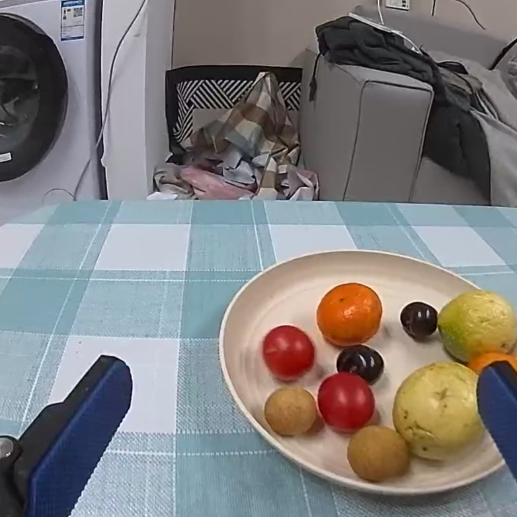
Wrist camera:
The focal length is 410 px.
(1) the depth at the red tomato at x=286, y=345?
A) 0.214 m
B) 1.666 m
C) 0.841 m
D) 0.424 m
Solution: A)
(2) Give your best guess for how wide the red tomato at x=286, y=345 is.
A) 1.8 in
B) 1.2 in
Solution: B)
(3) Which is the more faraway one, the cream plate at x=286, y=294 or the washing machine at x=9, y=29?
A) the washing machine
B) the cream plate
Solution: A)
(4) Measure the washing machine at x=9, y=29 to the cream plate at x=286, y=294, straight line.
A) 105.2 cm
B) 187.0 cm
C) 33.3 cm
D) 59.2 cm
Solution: A)
